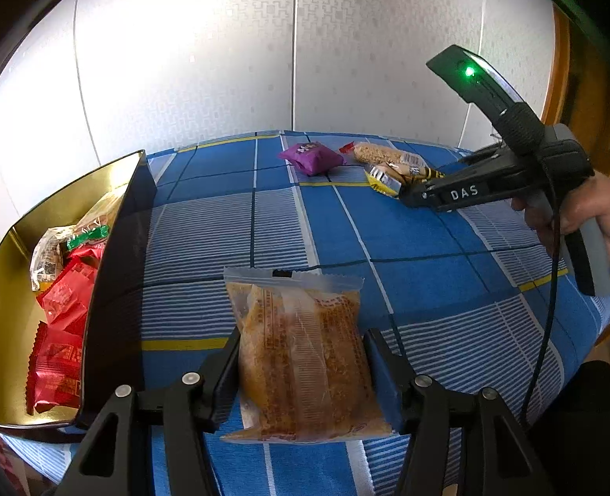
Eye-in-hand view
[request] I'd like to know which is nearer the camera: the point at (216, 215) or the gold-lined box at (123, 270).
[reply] the gold-lined box at (123, 270)
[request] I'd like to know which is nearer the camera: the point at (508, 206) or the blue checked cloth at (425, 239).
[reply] the blue checked cloth at (425, 239)
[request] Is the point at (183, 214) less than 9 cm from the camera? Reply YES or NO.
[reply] NO
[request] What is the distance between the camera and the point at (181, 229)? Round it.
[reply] ~19 cm
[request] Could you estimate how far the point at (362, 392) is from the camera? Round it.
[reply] ~8 cm
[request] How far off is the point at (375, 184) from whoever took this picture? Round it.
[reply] ~22 cm
